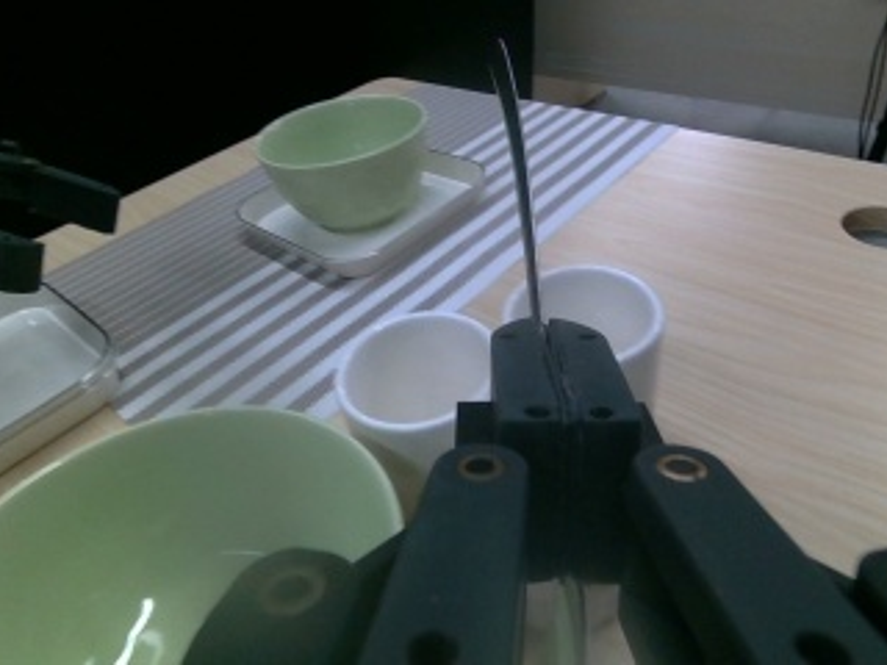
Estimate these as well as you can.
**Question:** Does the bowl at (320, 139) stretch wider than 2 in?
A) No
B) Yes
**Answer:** B

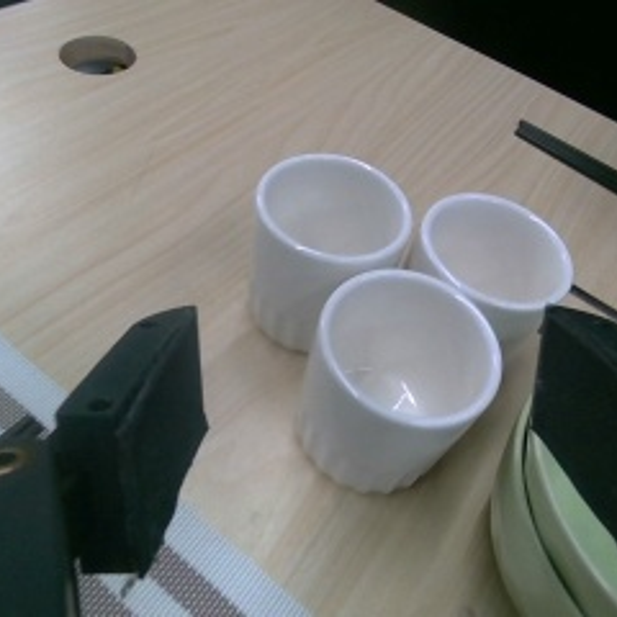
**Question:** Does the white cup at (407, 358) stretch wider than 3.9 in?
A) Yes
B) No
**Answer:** B

